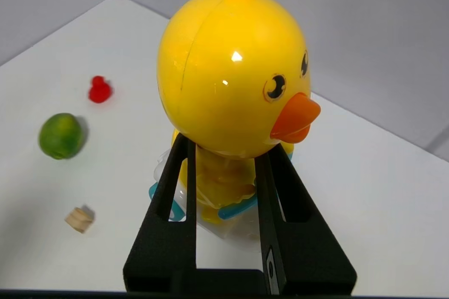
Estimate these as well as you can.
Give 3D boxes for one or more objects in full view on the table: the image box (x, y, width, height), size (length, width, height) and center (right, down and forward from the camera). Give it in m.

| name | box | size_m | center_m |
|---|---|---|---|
| small wooden block | [65, 207, 28, 26] | [0.028, 0.027, 0.026] | [-0.214, 0.109, 0.397] |
| green round fruit | [39, 113, 45, 47] | [0.069, 0.066, 0.057] | [-0.275, -0.014, 0.458] |

